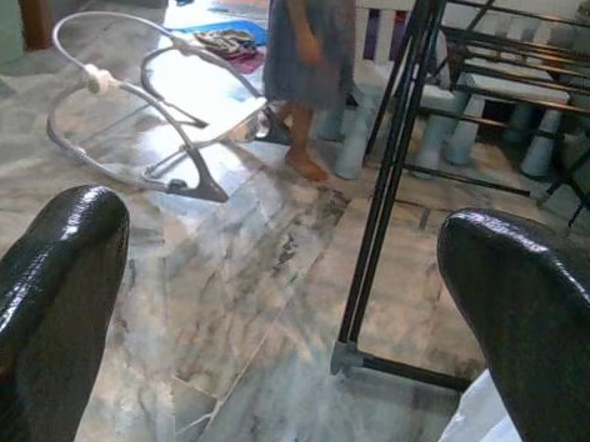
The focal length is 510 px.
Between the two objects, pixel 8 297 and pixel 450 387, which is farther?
pixel 450 387

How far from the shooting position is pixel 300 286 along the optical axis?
1.153 meters

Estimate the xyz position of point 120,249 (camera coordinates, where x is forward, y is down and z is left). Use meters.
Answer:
(0.092, 0.005, 0.032)

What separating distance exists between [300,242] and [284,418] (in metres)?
0.468

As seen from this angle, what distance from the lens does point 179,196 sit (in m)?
1.341

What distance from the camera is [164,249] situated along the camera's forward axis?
1179 mm

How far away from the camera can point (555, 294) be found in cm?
7.3

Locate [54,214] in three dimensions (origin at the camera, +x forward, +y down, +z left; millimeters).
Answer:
(82, -1, 40)

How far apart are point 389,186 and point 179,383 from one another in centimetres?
51.0

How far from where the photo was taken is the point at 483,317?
0.092 meters

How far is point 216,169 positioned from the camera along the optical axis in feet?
4.812

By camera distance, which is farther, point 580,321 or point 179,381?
point 179,381

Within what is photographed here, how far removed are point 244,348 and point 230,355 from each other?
3.0cm

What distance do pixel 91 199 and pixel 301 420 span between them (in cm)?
89.5

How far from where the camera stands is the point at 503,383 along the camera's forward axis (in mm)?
86

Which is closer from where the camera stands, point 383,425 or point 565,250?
point 565,250

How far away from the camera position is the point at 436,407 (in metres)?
0.974

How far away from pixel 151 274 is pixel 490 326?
1.084 m

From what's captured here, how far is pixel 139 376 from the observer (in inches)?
36.05

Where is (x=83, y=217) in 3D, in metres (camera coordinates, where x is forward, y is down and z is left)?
(0.081, -0.001, 0.034)

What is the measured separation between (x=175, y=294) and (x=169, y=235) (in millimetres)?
189
